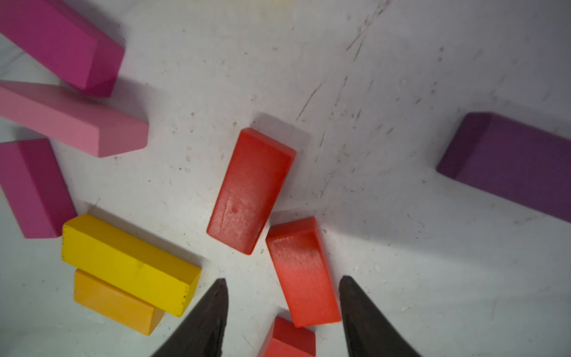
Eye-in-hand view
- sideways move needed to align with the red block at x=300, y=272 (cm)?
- 1.0 cm right
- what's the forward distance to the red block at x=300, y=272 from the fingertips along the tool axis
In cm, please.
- about 1.5 cm
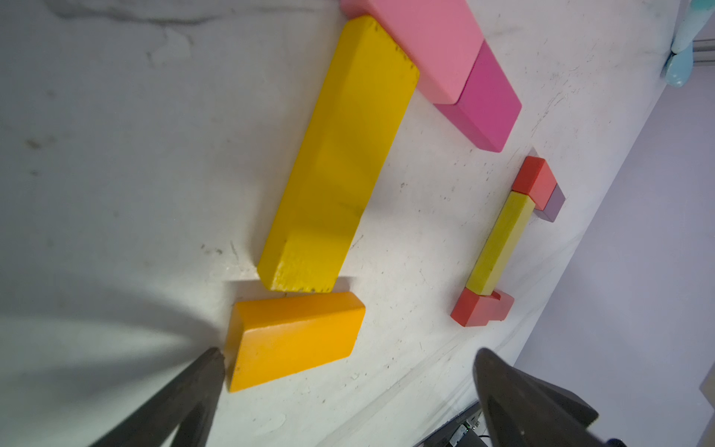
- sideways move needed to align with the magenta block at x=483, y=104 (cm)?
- 6.6 cm right
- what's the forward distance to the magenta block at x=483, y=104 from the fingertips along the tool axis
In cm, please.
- about 7.3 cm
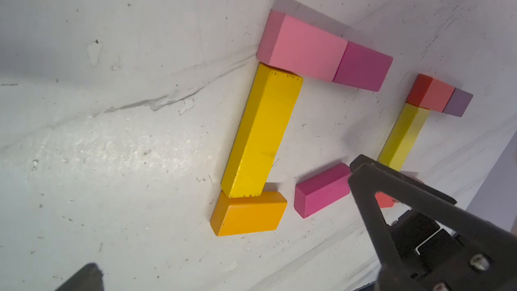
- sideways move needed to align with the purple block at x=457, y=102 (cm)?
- 25.3 cm right
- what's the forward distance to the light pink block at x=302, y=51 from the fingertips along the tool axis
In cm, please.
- about 11.1 cm
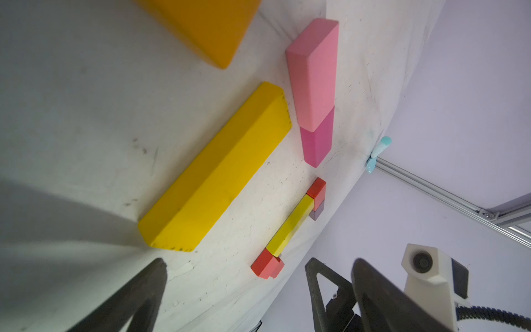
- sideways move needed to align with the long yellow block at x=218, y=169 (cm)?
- 1.9 cm left
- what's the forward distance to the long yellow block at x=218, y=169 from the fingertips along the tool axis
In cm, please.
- about 1.2 cm
